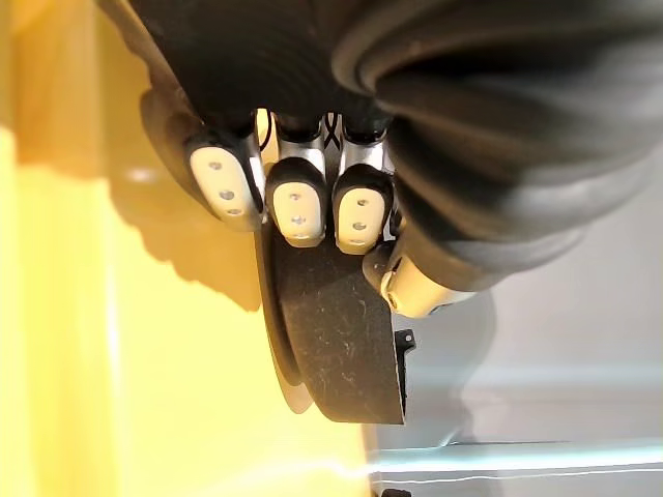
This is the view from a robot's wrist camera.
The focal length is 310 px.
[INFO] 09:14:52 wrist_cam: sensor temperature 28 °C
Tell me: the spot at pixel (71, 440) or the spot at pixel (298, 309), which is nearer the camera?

the spot at pixel (71, 440)

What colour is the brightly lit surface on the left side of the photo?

It is yellow.

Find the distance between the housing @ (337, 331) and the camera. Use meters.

0.128 metres

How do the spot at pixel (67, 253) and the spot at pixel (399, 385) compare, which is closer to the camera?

the spot at pixel (67, 253)

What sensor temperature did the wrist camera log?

28 °C.

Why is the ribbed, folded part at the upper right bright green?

It isn't green; it's black.

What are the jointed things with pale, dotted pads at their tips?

Robotic fingers.

